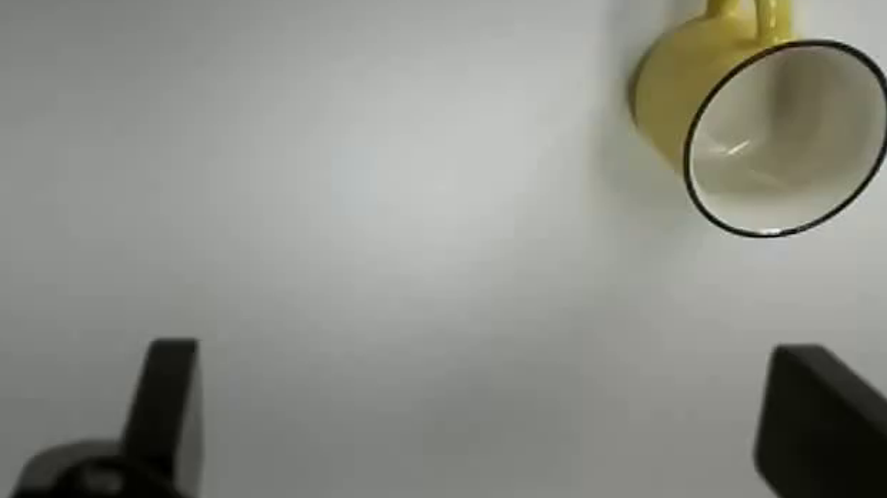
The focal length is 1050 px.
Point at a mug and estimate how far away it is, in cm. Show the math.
Position in the image: (764, 104)
Endpoints: (673, 28), (853, 200)
Apparent span = √((853 - 673)² + (200 - 28)²) = 249 px
Physical span ≈ 11.9 cm
Distance = focal length · physical span / apparent span = 1050 · 11.9 / 249 = 50.2 cm
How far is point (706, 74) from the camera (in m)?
0.484
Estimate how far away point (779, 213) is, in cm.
50.7
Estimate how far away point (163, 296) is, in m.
0.594
